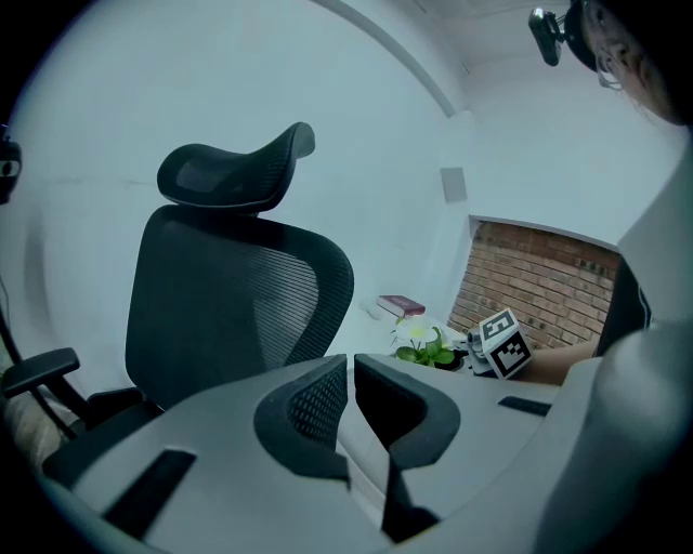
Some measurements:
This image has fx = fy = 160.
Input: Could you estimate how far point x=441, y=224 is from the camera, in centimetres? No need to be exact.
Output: It's about 91 centimetres away.
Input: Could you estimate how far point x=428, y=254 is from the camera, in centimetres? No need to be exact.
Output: It's about 92 centimetres away.
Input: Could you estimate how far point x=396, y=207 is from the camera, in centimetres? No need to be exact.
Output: It's about 70 centimetres away.
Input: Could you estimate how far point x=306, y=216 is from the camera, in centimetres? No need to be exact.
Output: It's about 51 centimetres away.
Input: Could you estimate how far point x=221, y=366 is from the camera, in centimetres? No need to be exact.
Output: It's about 18 centimetres away.
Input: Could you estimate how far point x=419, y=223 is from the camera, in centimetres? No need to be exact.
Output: It's about 81 centimetres away.
